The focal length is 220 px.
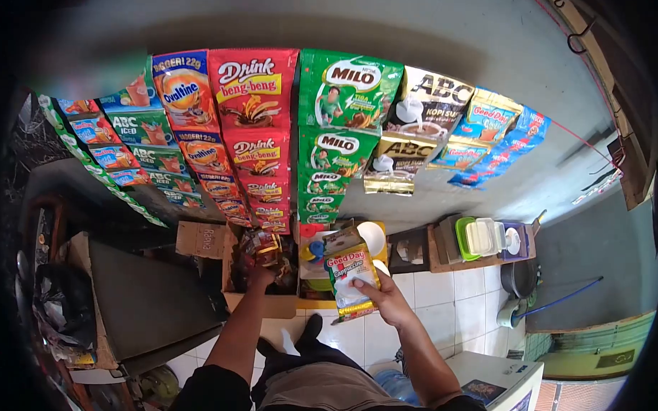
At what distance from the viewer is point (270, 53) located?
157 millimetres

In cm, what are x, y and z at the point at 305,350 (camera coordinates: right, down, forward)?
(-13.9, 82.7, 105.0)

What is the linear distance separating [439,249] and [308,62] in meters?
1.220

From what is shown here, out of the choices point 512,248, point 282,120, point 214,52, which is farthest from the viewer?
point 512,248

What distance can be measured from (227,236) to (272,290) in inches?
9.39

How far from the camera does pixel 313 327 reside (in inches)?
50.26

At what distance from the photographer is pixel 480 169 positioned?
31.5 centimetres

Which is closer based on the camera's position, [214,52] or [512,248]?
[214,52]

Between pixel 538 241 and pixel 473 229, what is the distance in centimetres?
155.8

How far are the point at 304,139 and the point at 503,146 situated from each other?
0.296 m

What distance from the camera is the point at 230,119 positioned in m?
0.218

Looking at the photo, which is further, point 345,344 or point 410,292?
point 410,292

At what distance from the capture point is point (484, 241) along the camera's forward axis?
2.769ft

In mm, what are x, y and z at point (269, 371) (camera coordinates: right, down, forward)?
(-237, 649, 656)

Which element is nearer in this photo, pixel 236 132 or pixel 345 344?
pixel 236 132

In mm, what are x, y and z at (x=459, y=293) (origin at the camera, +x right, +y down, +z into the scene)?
(1091, 733, 1499)

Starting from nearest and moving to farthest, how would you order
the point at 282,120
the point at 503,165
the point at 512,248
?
the point at 282,120 < the point at 503,165 < the point at 512,248

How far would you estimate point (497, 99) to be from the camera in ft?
0.581

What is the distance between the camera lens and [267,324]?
1.351 metres

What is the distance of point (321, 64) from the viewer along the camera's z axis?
0.553ft

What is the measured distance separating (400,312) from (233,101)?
1.321 ft

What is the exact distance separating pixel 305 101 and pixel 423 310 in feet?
5.653

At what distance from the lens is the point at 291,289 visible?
0.746 metres
